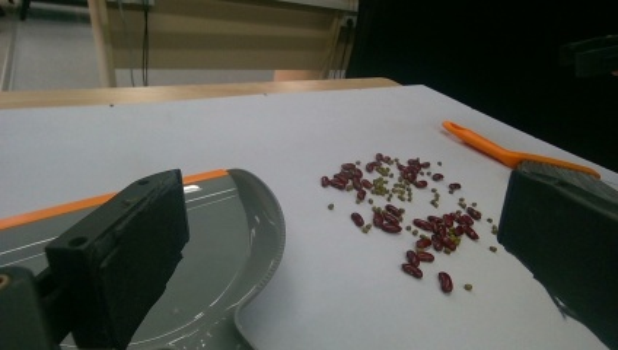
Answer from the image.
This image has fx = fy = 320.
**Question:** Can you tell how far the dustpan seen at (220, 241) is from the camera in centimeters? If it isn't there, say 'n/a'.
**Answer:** 21.7 centimetres

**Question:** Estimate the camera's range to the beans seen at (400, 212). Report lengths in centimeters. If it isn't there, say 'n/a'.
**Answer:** 28.5 centimetres

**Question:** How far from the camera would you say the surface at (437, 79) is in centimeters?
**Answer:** 108.6 centimetres

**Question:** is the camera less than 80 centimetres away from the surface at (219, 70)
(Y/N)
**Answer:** N

